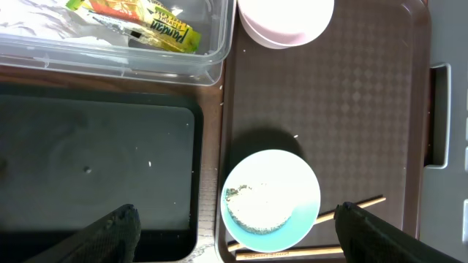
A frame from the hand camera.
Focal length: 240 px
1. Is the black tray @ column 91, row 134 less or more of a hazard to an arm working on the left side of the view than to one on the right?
more
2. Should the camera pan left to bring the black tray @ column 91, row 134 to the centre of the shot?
yes
